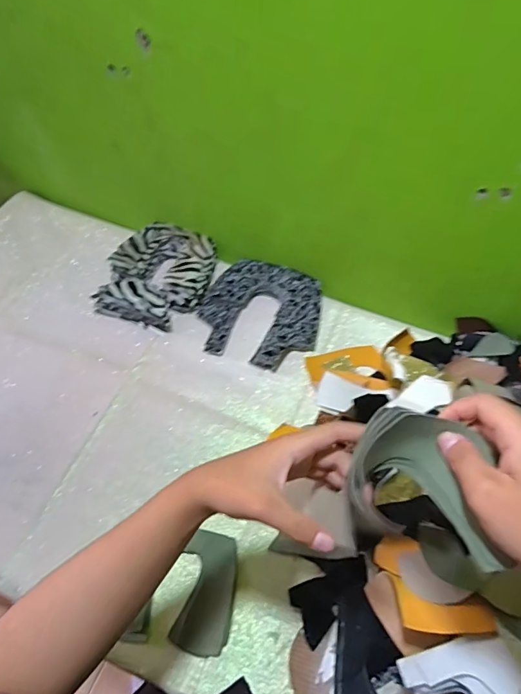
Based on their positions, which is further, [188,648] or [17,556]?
[17,556]

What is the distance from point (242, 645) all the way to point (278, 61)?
2.289 ft

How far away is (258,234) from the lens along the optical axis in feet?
2.599

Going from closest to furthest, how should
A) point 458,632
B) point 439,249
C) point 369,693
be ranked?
point 458,632, point 369,693, point 439,249

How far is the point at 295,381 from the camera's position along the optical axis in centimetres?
69.5

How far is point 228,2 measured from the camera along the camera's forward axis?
541mm

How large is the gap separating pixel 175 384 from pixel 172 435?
0.088 m

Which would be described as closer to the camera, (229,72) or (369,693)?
(369,693)

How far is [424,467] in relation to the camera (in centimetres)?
29.9

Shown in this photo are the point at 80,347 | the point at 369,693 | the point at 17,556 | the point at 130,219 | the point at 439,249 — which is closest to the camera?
the point at 369,693

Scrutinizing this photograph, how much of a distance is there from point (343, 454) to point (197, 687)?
35.5 centimetres

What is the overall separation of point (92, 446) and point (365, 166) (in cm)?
53.9

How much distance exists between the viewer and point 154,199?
2.744 ft

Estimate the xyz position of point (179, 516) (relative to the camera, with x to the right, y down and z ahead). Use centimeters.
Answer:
(-5.7, 12.1, 31.8)

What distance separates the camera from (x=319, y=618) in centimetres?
51.3

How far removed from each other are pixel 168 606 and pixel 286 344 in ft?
1.278

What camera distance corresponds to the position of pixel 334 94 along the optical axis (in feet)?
1.851

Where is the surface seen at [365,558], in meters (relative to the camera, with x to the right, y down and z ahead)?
(0.133, 0.268, 0.550)

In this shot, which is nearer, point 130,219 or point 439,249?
point 439,249

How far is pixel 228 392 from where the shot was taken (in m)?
0.696

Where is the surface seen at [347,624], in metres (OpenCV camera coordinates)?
(0.101, 0.324, 0.506)

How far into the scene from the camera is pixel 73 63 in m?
0.666

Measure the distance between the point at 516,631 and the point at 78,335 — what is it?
696 mm
